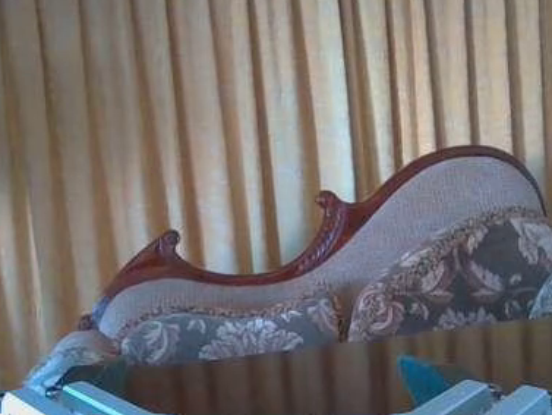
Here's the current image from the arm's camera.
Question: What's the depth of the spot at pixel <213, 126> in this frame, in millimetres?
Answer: 2494 millimetres

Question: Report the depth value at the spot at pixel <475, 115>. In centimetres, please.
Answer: 272.9 centimetres

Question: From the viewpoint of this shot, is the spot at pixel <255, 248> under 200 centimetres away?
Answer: no

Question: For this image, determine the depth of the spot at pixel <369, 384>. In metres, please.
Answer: 0.691 metres

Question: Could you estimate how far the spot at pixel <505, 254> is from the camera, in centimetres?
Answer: 184.0 centimetres

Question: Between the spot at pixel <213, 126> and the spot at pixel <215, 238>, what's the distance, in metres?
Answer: 0.482 metres

